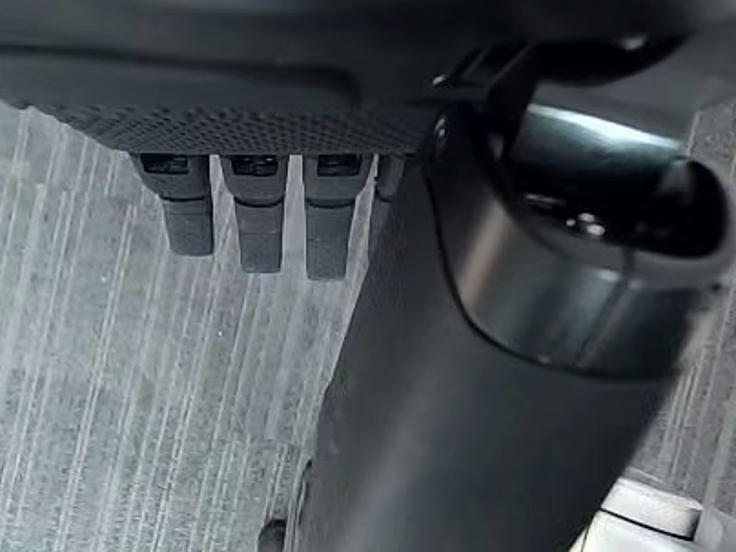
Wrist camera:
Looking at this photo, is the spot at x=228, y=132 or the spot at x=155, y=398 farther from where the picture was taken?
the spot at x=155, y=398
I need to know if the spot at x=339, y=500 is closer than 20 cm to the camera.
yes
Who's closer to the camera, the spot at x=210, y=143 or the spot at x=93, y=254?
the spot at x=210, y=143
The spot at x=173, y=460 and the spot at x=467, y=512: which of them is farther from the lens?
the spot at x=173, y=460
Can you estimate how far the spot at x=228, y=132 is from the spot at x=467, y=512? (in centimeters)
5.8 cm
